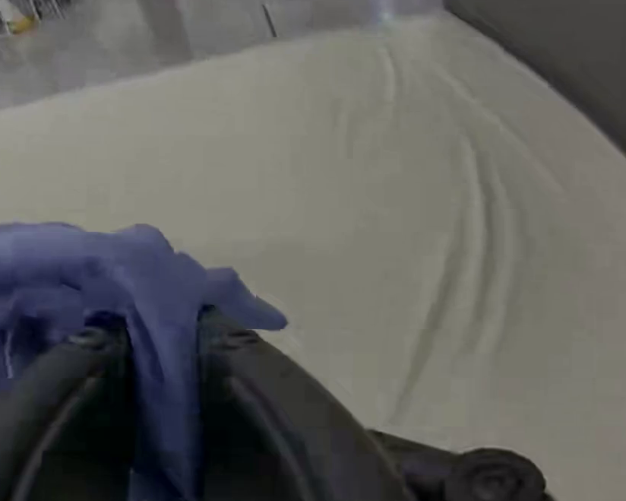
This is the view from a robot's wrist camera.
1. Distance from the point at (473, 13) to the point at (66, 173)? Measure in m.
~1.062 m
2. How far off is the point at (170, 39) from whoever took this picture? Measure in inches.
~103.2 in
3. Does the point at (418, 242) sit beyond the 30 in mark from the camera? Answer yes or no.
No
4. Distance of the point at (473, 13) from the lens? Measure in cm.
~98.5 cm
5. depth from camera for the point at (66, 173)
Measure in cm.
~76.4 cm
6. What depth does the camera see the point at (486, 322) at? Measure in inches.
~20.4 in
